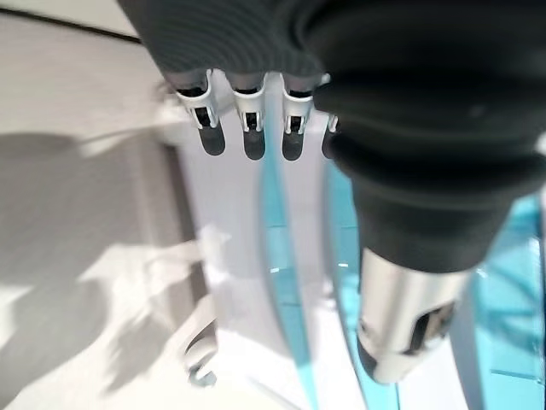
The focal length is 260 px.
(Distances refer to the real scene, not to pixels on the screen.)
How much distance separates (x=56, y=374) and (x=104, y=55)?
2.222 feet

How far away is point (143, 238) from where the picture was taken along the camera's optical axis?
2.043 ft

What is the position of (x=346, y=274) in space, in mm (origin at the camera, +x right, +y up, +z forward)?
(75, -48, 252)

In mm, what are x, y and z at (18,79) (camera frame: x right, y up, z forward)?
(-471, 272, 497)

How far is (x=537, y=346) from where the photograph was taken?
18.0cm

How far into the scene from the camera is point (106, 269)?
57.2 centimetres

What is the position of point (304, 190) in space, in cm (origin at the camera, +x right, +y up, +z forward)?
(3.7, 3.6, 27.8)

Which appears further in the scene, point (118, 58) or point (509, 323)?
point (118, 58)

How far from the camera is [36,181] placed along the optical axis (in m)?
0.508

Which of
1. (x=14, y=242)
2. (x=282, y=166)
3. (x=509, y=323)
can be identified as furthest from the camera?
(x=14, y=242)

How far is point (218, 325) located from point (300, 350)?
0.724ft

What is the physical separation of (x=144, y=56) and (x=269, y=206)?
1.923 ft

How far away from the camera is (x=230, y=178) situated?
1.284ft

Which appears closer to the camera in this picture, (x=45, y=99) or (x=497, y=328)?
(x=497, y=328)

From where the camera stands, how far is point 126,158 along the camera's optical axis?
60.5 centimetres

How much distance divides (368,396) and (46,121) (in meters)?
0.701

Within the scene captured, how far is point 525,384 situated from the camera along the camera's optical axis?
188 mm

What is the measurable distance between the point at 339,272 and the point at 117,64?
681mm

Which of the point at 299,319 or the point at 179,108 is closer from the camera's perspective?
the point at 299,319

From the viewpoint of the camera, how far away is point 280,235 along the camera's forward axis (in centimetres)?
32.0

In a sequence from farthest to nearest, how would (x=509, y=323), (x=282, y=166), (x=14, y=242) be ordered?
(x=14, y=242), (x=282, y=166), (x=509, y=323)

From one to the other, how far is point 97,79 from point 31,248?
0.379 metres

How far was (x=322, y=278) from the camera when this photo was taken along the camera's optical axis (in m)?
0.279
